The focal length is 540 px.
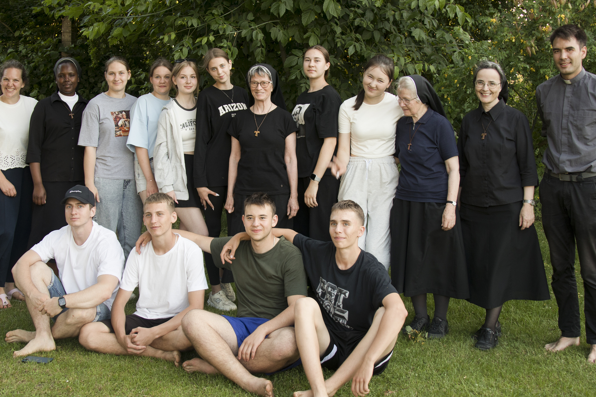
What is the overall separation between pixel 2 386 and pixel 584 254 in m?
3.60

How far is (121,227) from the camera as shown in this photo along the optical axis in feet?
14.8

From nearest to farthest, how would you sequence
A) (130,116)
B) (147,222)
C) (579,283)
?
(147,222)
(130,116)
(579,283)

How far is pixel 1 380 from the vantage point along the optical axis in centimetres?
313

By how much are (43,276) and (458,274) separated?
281 cm

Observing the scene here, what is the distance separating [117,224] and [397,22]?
3259 mm

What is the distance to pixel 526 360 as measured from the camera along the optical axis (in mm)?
3483

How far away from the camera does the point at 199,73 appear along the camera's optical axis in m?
4.60

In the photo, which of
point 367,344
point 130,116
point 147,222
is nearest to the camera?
point 367,344

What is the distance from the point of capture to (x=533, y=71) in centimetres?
528

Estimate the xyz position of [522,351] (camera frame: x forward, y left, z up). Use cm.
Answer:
(366, -151, -103)

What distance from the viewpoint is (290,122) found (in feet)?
13.5

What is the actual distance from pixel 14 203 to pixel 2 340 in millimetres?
1288

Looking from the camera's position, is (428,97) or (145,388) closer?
(145,388)

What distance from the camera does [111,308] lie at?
11.9 ft

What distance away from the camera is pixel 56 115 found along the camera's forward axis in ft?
14.7

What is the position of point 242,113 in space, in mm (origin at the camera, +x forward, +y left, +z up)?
(4156, 424, 646)

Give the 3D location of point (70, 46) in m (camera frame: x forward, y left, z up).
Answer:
(8.44, 3.51, 2.34)

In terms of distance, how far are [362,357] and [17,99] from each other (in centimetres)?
364

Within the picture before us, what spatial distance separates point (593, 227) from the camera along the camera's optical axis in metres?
3.43

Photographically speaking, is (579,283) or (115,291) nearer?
(115,291)

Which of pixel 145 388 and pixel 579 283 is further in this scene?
pixel 579 283

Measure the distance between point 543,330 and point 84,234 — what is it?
3.37 meters
